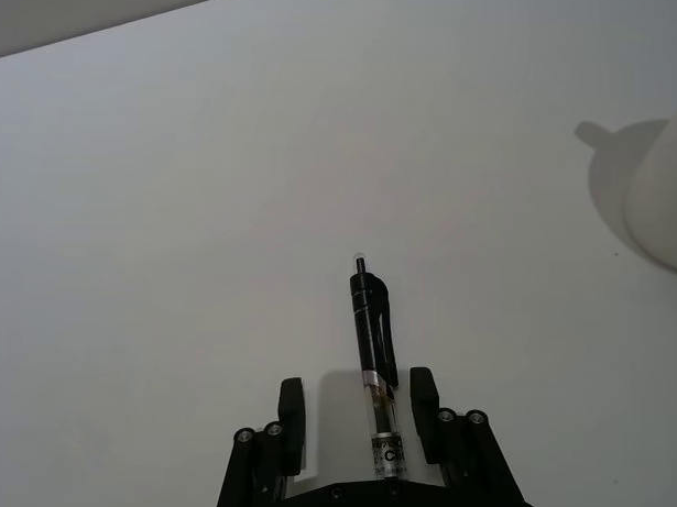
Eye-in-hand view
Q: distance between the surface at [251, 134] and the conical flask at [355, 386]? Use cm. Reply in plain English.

No conical flask in view, so I can't say.

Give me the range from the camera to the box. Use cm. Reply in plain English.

I don't see the box anywhere in the frame.

Does the surface at [33, 85] appear deeper in the image than the surface at [179, 335]? Answer yes or no.

Yes

Find a pen. Give the pixel, then the depth in cm.

[375, 334], 17.4 centimeters

